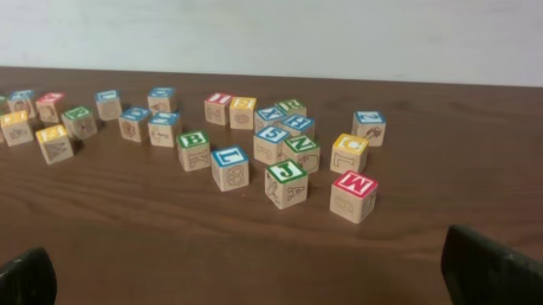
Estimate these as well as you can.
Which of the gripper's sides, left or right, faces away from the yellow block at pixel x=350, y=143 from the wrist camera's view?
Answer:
left
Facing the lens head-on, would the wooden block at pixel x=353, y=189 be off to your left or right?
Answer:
left
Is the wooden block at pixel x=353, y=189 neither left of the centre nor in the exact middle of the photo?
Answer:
yes
